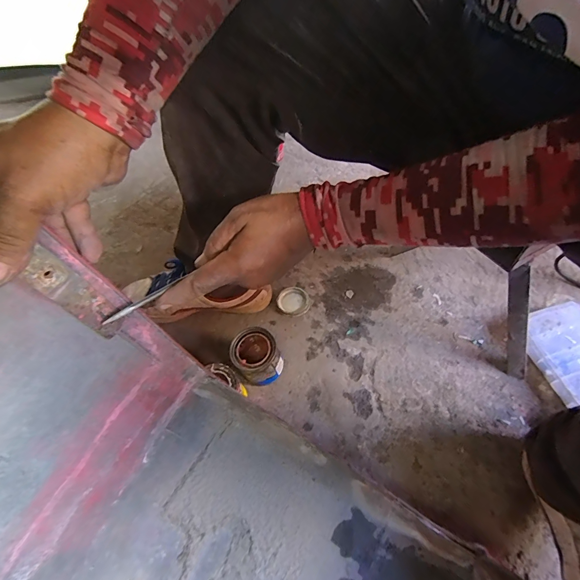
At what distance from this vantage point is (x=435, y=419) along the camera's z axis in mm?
499

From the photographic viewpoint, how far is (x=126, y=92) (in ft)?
0.667

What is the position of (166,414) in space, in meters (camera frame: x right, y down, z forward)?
(-0.145, 0.146, 0.386)

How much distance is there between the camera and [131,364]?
13.11 inches

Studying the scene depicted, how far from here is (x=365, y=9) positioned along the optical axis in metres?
0.274

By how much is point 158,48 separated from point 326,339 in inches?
18.61

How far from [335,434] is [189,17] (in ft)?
1.658

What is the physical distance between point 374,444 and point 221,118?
47.0 centimetres

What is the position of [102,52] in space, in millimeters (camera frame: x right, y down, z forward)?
(-109, -138, 191)

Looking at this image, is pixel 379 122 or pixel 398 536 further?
pixel 398 536

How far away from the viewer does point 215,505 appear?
0.416 m

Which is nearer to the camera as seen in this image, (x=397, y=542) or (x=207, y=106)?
(x=207, y=106)

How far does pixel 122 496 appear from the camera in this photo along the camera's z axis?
356 mm

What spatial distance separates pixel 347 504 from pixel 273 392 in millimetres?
188

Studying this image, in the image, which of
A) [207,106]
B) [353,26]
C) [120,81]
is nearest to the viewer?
[120,81]

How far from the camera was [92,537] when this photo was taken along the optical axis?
1.082 ft

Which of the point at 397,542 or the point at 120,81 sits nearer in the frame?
the point at 120,81

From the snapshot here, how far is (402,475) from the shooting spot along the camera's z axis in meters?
0.462

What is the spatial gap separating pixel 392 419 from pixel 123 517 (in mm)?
372

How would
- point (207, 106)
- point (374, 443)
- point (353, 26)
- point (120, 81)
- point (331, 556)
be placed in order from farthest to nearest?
point (374, 443) → point (331, 556) → point (207, 106) → point (353, 26) → point (120, 81)

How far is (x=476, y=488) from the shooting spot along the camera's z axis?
447 mm

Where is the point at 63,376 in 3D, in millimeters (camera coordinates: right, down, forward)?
(-194, 74, 282)

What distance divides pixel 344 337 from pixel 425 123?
0.367 m
